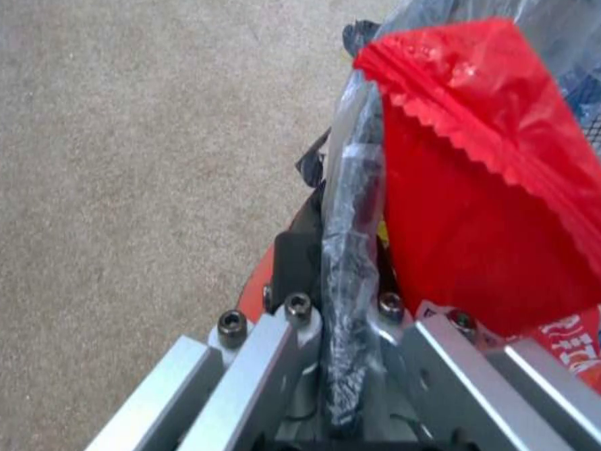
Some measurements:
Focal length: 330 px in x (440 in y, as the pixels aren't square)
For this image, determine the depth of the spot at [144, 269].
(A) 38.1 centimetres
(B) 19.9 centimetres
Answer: A
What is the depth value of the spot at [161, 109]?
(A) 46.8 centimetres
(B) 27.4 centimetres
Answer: A
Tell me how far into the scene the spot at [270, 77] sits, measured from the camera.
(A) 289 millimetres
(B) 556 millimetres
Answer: B
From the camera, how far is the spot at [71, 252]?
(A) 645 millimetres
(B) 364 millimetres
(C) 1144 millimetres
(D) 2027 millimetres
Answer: B
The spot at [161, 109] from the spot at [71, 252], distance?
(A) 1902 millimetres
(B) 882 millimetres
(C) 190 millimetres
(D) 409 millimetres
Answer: C
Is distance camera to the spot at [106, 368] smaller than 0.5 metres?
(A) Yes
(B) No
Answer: A
